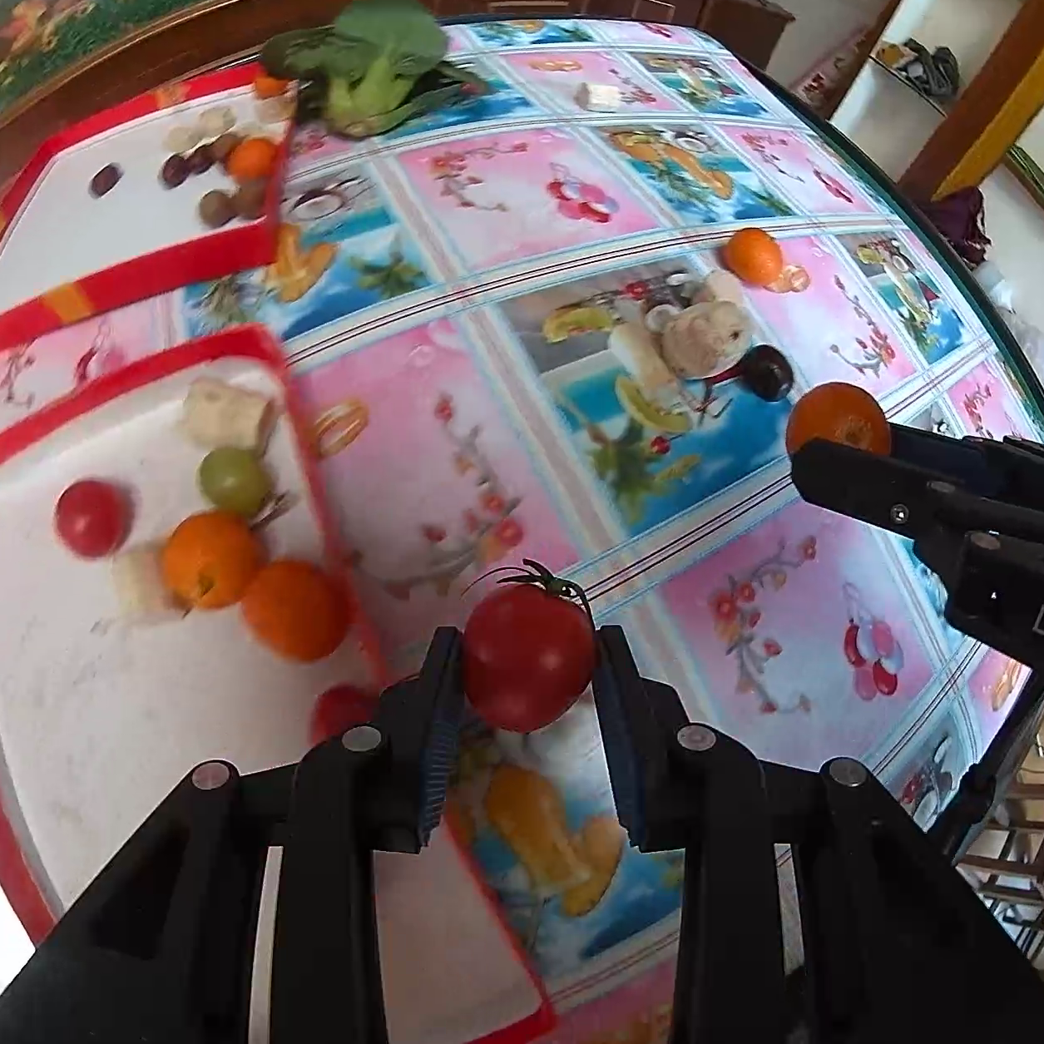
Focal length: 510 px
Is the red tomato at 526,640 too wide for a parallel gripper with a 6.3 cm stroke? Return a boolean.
false
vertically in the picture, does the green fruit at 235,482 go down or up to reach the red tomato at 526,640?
down
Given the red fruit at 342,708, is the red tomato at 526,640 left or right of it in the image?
right
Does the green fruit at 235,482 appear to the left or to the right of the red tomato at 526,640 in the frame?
left
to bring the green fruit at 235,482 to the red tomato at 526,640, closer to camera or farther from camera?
closer
